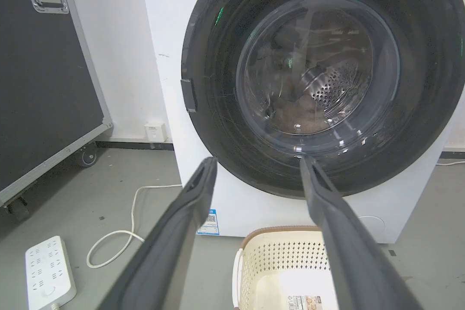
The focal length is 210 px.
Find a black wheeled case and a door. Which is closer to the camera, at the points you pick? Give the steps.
Black wheeled case: pixel (34, 86), depth ≈ 70.2 cm
Door: pixel (430, 107), depth ≈ 36.4 cm
Comparison: 36.4 < 70.2
Closer to the camera: door
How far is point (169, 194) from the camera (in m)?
0.856
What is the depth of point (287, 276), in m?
0.565
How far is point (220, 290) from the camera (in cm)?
53.9
